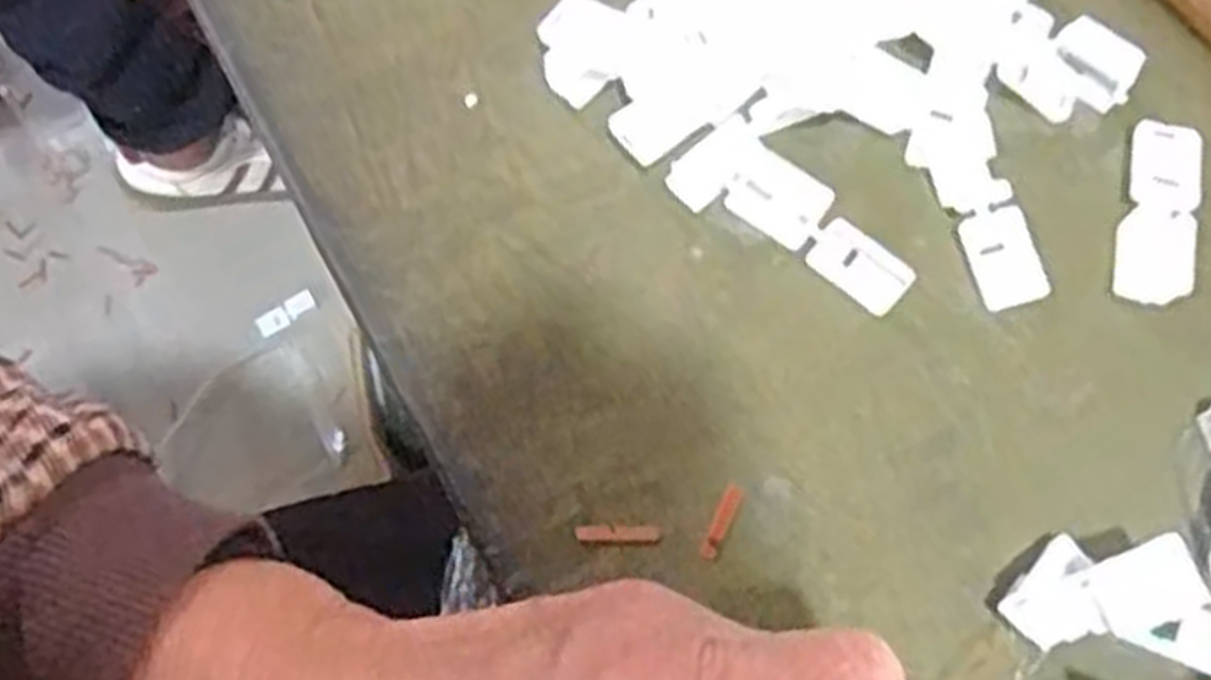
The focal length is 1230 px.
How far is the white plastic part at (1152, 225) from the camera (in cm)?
35.1
